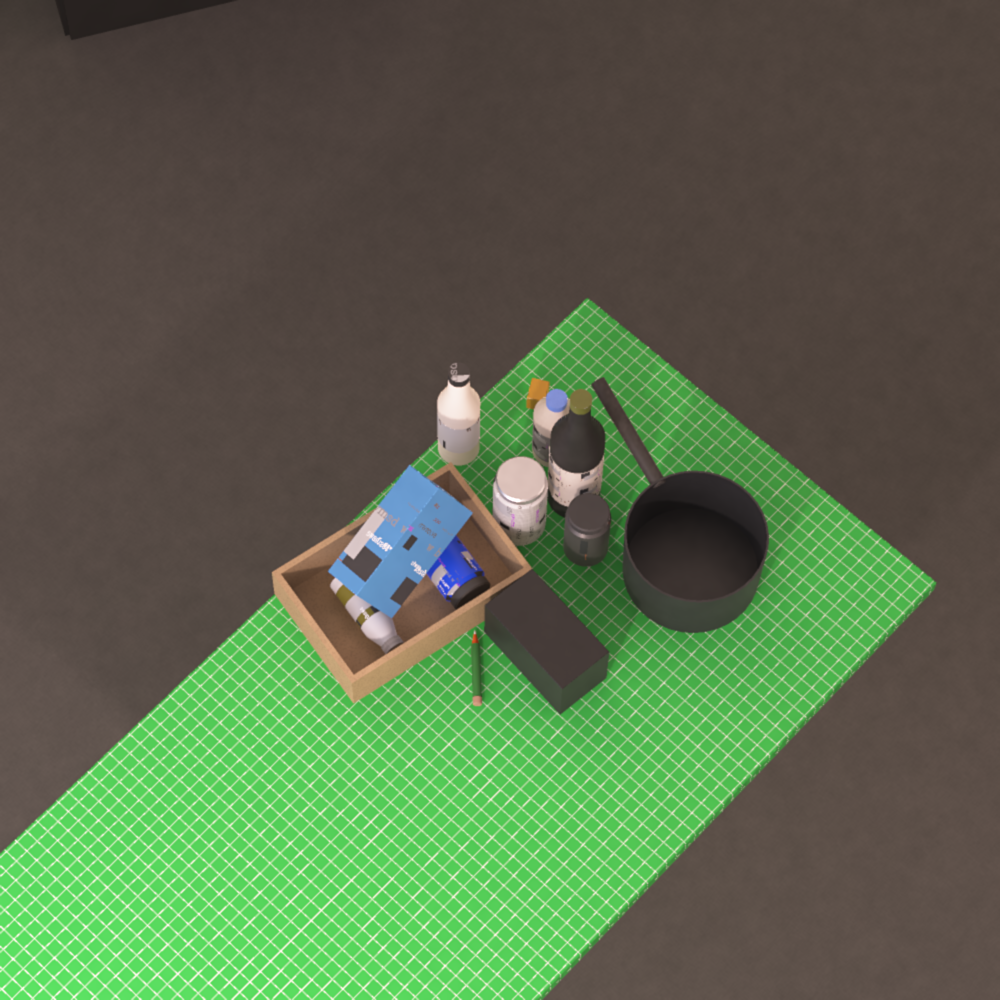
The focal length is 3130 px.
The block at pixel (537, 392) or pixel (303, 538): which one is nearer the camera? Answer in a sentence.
The block at pixel (537, 392) is closer to the camera.

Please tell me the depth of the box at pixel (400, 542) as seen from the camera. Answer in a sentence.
The box at pixel (400, 542) sits about 4.2 meters away.

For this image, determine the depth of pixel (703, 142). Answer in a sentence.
I'd estimate 5.8 meters.

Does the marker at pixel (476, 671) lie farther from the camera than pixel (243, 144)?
No.

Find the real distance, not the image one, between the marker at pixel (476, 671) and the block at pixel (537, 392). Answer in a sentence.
They're about 0.4 meters apart.

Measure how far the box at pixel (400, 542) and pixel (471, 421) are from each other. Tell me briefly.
Straight line: 0.2 meters.

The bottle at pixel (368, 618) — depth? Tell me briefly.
4.3 meters.

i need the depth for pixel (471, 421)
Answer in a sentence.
I'd estimate 4.4 meters.

